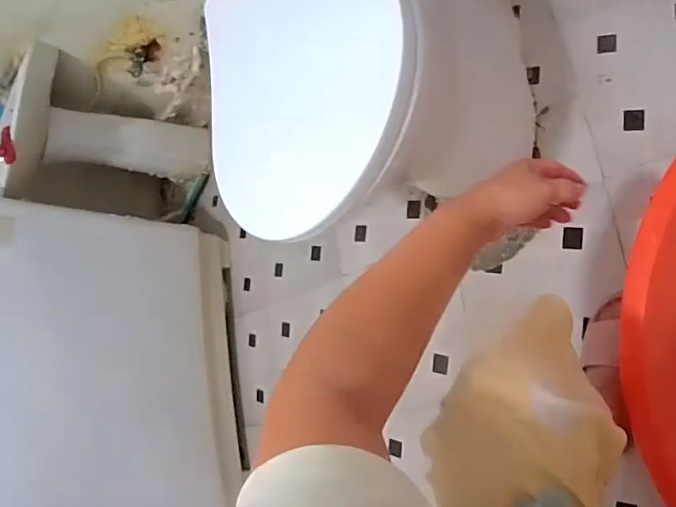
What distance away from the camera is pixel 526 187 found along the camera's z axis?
41.2 cm

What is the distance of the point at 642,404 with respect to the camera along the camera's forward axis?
1.723 feet

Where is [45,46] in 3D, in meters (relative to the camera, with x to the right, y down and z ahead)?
(-0.785, -0.515, 1.120)

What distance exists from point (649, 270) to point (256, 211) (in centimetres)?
48.3

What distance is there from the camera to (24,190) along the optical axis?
4.182ft

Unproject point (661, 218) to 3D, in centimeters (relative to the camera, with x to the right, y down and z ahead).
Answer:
(38.0, -4.4, 53.4)

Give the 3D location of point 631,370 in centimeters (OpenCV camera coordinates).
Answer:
(34.1, 14.0, 53.5)

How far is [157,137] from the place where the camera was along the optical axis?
1554 mm

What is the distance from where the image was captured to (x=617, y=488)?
2.100 ft

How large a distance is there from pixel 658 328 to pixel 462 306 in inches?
15.63

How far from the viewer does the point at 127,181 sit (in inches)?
63.49

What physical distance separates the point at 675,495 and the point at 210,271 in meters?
1.208

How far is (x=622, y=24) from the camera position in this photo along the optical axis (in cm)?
70.0

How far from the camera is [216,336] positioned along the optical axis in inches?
52.84

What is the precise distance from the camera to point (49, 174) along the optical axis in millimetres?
1319
